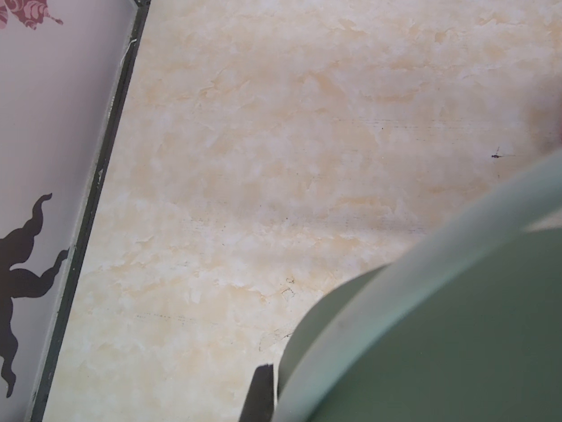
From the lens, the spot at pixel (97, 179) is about 48.9 centimetres away.
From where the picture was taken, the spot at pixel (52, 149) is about 43.0 centimetres away.
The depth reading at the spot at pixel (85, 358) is 37.5 centimetres.
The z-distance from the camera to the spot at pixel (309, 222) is 38.8 centimetres.
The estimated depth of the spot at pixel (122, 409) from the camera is 35.5 centimetres.
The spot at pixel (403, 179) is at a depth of 38.8 centimetres.
